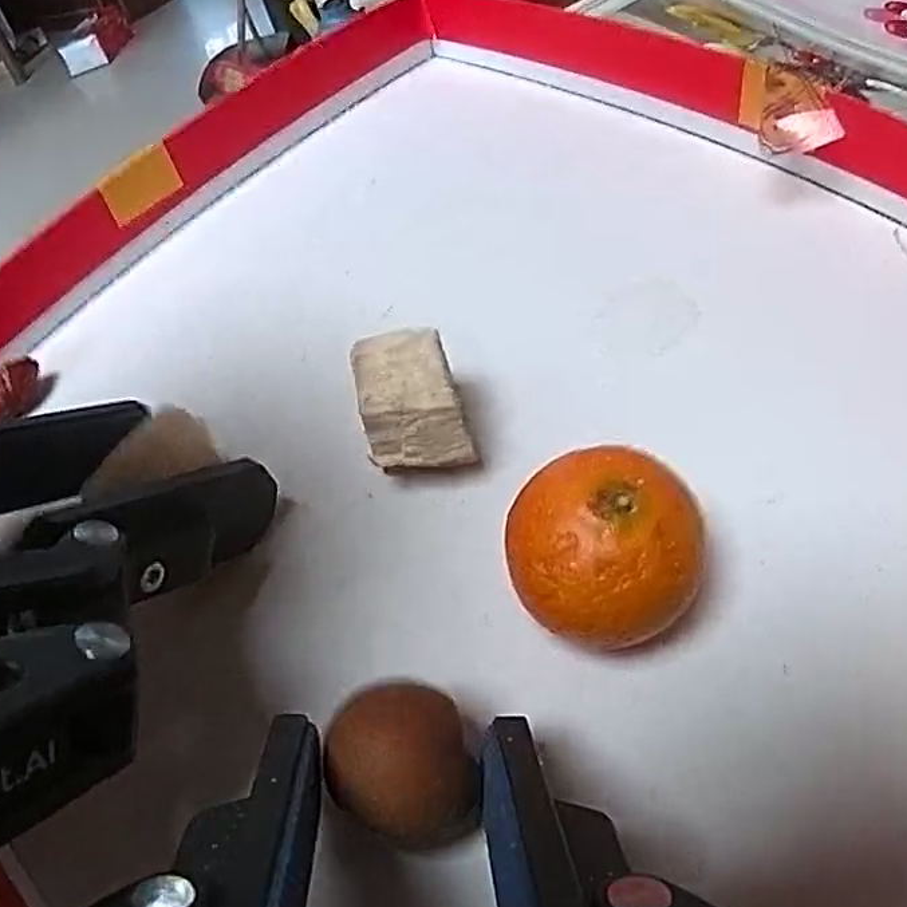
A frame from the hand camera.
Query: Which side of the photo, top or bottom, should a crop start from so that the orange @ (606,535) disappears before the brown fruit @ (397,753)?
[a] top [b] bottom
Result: a
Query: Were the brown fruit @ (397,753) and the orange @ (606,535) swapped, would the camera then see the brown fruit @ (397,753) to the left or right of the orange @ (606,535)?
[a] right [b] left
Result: a
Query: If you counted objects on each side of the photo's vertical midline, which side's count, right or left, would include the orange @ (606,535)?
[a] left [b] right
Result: b
